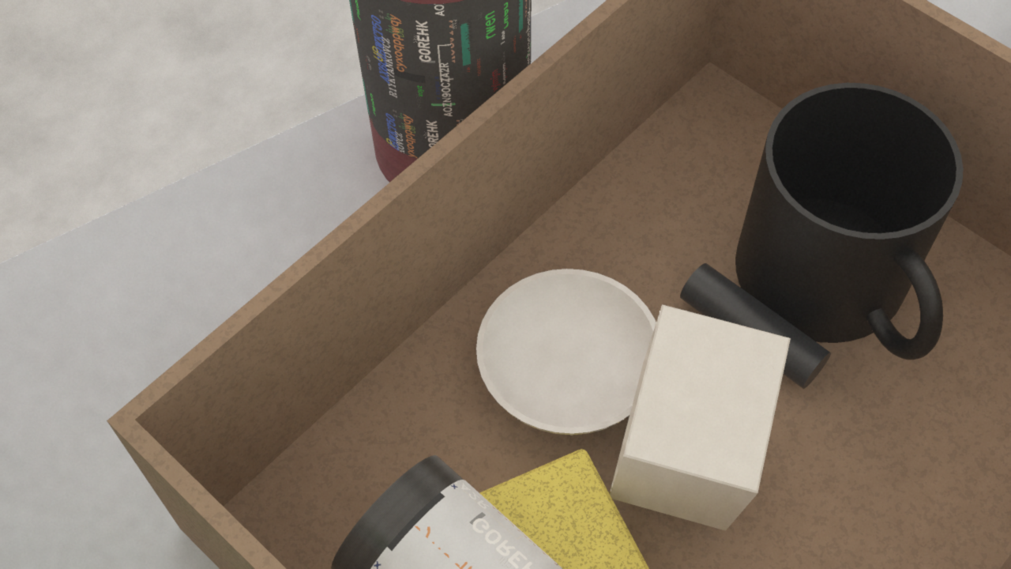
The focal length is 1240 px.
Q: Any idea how wide the mug located at (856,186) is?
A: I'd estimate 8.6 cm.
Q: What's the real length of the mug located at (856,186), longest dimension?
A: Best guess, 12.8 cm.
Q: Is the box located at (700,418) or is the cylinder located at (753,314) the farther one from the camera?
A: The cylinder lies farther out.
Q: The box located at (700,418): how wide?
A: 5.6 cm, roughly.
Q: Along the viewing direction, how far away is the bowl located at (565,350)?
A: Somewhere near 62.0 cm.
Q: In this picture, how far from the camera is the mug located at (856,186)?
A: 64.8 cm from the camera.
